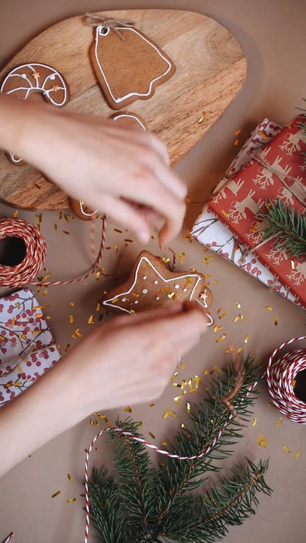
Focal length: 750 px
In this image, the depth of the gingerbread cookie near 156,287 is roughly 31.0 in.
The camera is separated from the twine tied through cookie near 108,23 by 31.1 in.
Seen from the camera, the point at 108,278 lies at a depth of 32.1 in.
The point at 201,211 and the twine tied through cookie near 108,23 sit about 8.8 in from each other.
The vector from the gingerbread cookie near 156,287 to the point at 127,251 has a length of 2.3 in.
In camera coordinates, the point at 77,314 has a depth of 31.8 in.
